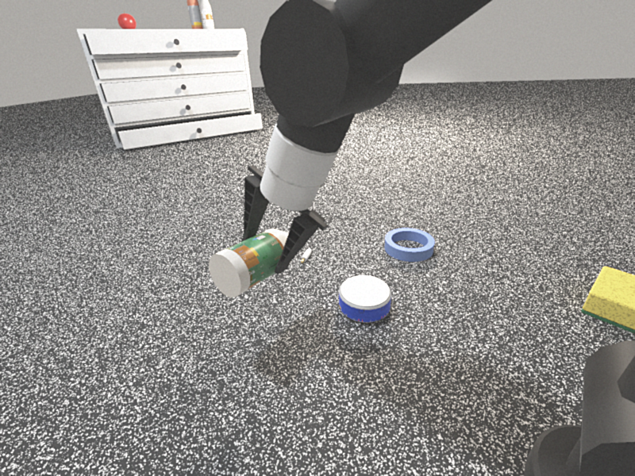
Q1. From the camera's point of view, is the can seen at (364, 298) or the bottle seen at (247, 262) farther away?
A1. The can

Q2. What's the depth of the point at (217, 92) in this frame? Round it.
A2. Approx. 180 cm

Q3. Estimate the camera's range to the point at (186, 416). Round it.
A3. Approx. 39 cm

